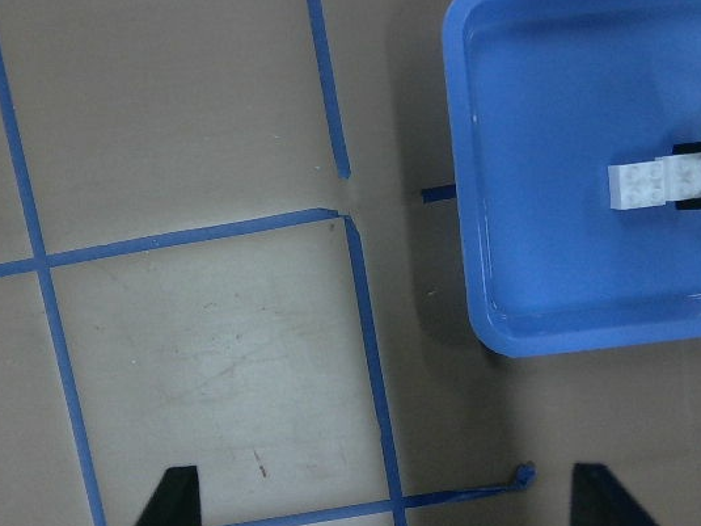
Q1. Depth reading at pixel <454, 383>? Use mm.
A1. 484

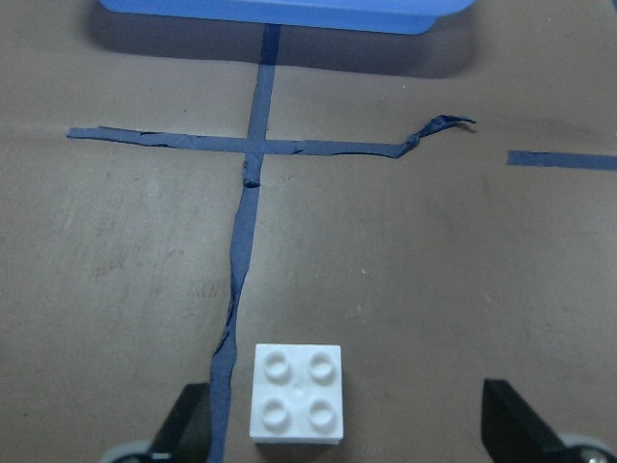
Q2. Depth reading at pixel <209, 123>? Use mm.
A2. 248

